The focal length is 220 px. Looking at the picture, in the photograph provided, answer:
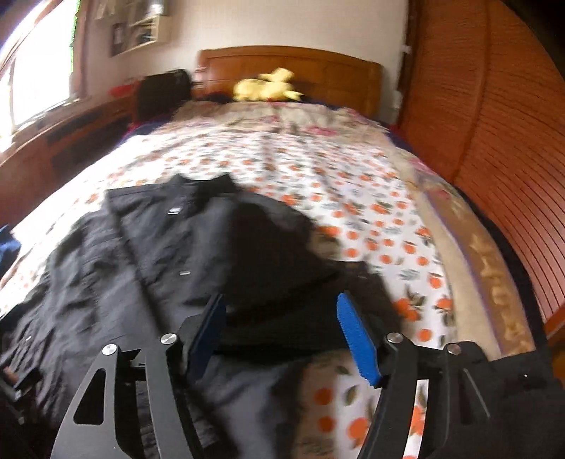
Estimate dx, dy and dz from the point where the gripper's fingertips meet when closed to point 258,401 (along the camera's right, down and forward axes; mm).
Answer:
(-22, 107, 26)

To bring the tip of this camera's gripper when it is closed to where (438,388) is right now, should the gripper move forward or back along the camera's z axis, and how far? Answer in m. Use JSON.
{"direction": "back", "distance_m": 0.080}

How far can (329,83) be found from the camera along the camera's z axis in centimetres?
130.5

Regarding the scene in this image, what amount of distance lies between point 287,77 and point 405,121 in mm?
856

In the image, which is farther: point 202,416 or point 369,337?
point 202,416

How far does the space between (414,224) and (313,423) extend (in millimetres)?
403

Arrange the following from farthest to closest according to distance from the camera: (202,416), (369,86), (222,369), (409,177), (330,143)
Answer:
(369,86) → (330,143) → (409,177) → (222,369) → (202,416)

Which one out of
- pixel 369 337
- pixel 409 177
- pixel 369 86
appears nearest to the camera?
pixel 369 337

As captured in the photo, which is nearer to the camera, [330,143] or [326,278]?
[326,278]

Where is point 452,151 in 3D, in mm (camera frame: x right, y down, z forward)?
(720, -374, 649)

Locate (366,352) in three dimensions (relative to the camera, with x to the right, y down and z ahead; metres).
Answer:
(0.032, 0.043, 0.072)

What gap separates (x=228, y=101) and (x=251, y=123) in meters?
0.529

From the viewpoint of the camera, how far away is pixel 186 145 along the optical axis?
714 millimetres

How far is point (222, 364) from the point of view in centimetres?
19.4

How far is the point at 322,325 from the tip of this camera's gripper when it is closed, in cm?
11.9

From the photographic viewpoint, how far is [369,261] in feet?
1.122

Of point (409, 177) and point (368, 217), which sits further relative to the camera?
point (409, 177)

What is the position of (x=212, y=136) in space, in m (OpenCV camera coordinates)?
(-0.294, -0.439, 0.809)

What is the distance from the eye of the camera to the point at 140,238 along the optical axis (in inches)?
13.17

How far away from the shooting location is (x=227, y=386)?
174 mm

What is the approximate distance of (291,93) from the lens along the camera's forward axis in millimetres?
1210

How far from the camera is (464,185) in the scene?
0.585 meters

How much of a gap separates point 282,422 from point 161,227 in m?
0.364

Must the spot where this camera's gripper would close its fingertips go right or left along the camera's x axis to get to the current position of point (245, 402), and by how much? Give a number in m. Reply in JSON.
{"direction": "left", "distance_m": 0.035}

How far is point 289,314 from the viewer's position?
0.740ft

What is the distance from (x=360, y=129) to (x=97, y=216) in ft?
4.154

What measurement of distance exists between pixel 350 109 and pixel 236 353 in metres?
1.572
